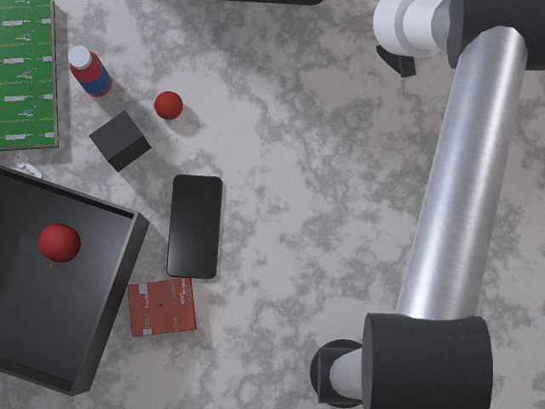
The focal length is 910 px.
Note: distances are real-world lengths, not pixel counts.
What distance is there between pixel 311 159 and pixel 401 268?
21.1 centimetres

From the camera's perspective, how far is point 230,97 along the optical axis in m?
1.384

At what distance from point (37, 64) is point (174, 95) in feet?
0.697

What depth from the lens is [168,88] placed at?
138.6cm

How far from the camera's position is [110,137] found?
1283 millimetres

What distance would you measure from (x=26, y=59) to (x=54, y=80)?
50 millimetres

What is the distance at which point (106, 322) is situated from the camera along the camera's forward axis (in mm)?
1278

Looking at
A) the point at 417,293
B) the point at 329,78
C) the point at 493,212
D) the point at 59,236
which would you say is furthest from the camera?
the point at 329,78

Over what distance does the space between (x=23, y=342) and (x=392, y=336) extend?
0.851m

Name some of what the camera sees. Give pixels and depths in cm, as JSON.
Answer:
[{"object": "box", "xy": [120, 141], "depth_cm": 128.2}, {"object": "bottle", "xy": [89, 72], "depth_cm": 127.6}]

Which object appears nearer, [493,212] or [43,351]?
[493,212]

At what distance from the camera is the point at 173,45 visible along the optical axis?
139.5 centimetres

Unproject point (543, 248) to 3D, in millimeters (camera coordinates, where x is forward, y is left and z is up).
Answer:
(1355, -403, -65)

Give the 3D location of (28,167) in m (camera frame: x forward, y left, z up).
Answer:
(1.365, 0.366, 0.056)

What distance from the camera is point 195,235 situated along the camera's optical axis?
1347 millimetres

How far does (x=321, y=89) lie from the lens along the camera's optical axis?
138.6cm

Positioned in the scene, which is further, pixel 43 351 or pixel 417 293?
pixel 43 351

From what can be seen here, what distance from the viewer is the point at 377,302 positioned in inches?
52.86
